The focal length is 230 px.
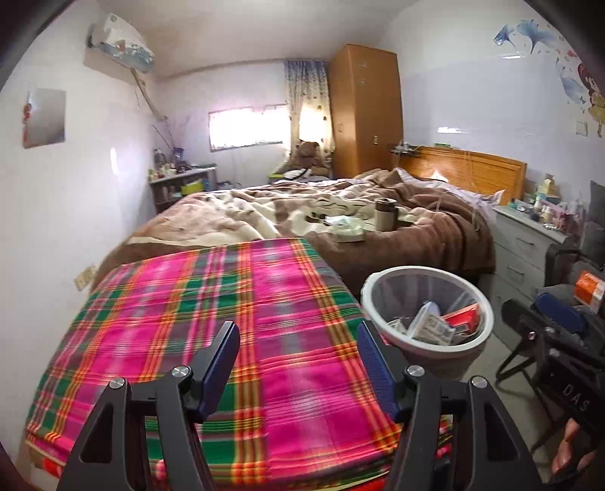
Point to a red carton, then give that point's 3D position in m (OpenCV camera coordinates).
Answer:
(463, 317), at (0.273, 0.088, 0.312)

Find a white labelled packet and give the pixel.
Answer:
[431, 325]

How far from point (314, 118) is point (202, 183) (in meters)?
1.52

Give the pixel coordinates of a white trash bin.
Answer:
[480,302]

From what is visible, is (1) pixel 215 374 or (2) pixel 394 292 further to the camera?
(2) pixel 394 292

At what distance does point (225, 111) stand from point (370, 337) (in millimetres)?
3004

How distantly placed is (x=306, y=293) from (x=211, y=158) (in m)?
2.71

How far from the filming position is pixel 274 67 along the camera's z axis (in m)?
2.06

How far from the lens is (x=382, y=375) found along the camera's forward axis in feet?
0.26

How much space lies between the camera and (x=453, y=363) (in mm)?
255

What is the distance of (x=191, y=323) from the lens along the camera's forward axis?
1.093ft

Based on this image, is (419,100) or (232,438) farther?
(419,100)

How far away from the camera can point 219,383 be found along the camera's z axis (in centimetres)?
8.4

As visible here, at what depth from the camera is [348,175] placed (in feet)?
7.63

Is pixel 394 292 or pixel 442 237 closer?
pixel 394 292

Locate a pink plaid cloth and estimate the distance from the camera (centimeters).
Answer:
[212,302], 38.1 centimeters

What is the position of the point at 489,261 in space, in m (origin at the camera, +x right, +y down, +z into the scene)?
(0.864, -0.018, 0.801)

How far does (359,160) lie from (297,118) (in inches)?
38.71

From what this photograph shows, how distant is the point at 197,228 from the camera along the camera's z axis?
2.949ft

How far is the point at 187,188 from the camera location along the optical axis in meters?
2.18

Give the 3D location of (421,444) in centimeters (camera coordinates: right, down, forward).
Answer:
(3.3, 4.8, 4.2)
